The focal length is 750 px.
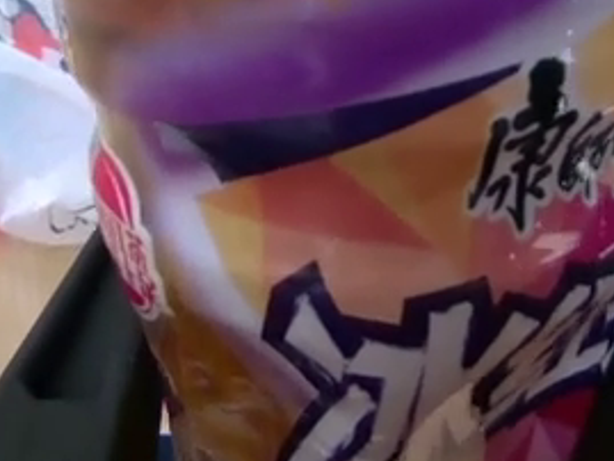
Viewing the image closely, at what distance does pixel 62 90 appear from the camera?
0.872 feet

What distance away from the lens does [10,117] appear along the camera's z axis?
0.793ft

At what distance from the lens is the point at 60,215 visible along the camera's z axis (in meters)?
0.257

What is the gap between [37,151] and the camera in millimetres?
247
